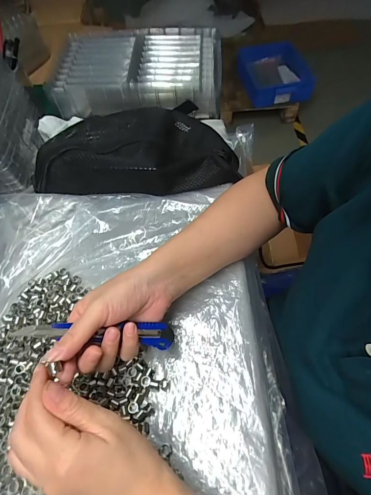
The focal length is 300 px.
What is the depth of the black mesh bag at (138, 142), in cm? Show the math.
Opposite edges: (33, 188), (237, 156)
Actual span ≈ 31.1 cm
Apparent span = √((237 - 33)² + (188 - 156)²) = 206 px
Depth = focal length × actual span / apparent span = 300 × 31.1 / 206 = 45.3 cm
